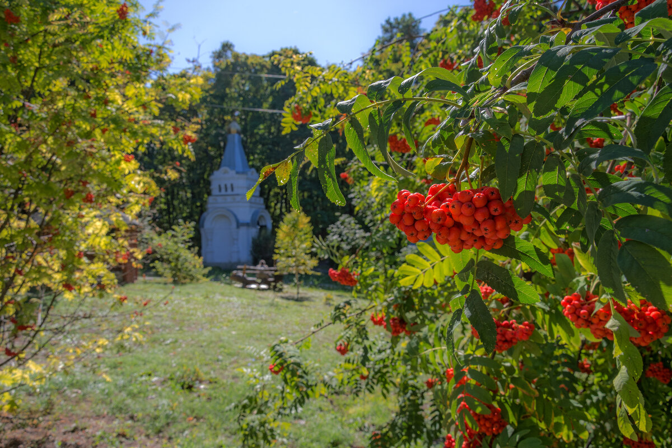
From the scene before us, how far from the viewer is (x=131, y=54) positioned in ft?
12.8

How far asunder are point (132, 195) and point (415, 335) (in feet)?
12.2

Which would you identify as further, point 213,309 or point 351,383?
point 213,309

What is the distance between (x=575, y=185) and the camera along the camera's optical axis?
70cm

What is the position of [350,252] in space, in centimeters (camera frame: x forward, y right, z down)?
(491, 19, 37)

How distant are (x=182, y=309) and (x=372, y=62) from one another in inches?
300

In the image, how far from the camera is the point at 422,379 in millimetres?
4898

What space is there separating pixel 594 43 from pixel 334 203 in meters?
0.64

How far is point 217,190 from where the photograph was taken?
753 inches

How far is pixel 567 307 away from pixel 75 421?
4853 millimetres

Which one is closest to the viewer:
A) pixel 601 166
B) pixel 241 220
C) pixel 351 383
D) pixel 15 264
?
pixel 601 166

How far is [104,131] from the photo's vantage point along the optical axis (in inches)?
136

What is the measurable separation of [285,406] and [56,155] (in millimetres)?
2696

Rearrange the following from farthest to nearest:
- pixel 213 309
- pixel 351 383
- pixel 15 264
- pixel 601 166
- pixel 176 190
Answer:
pixel 176 190 → pixel 213 309 → pixel 15 264 → pixel 351 383 → pixel 601 166

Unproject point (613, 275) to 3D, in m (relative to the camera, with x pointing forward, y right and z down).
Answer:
(0.57, 0.41, 0.08)

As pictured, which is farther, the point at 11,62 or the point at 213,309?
the point at 213,309

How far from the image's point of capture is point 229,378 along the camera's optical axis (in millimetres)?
5367

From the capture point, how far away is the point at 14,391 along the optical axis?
4453 millimetres

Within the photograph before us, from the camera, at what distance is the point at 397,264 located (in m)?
3.93

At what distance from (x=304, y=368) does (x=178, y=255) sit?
11480mm

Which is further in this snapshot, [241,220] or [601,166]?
[241,220]

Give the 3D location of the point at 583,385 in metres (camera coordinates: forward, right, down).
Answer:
(2.09, 1.34, 0.87)

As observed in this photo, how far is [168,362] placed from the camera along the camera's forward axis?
5.77m
